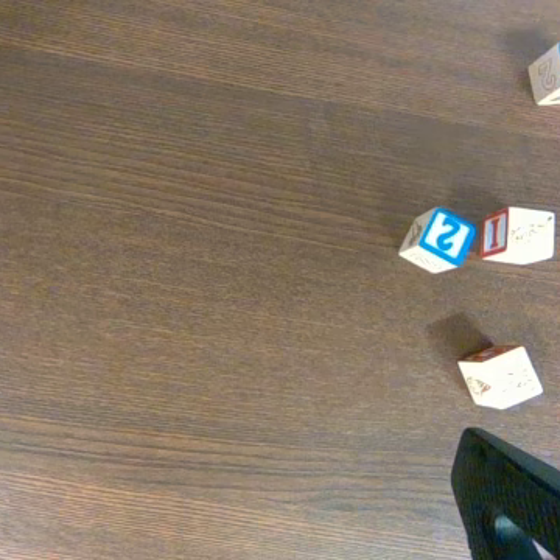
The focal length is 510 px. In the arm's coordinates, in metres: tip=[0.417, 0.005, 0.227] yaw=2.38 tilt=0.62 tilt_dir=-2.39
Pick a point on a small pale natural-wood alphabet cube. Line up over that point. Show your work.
Small pale natural-wood alphabet cube: pixel (497, 371)
Where the gripper would land: (192, 391)
Error right in the picture ≈ 0.187 m
Error up in the picture ≈ 0.014 m
Picture right, in the arm's axes = (cos(yaw), sin(yaw)) = (cos(2.38), sin(2.38)) = (-0.724, 0.690)
Picture up, in the arm's axes = (-sin(yaw), cos(yaw)) = (-0.690, -0.724)
Move = error right × picture right + error up × picture up = 0.187 × (-0.724, 0.690) + 0.014 × (-0.690, -0.724) = (-0.145, 0.119) m
New position = tip + move = (0.417, 0.005) + (-0.145, 0.119) = (0.272, 0.124) m
Distance to move = √((-0.145)² + 0.119²) = 0.188 m
Lined up before the move (within 0.02 m)? 0.188 ≥ 0.02, so no
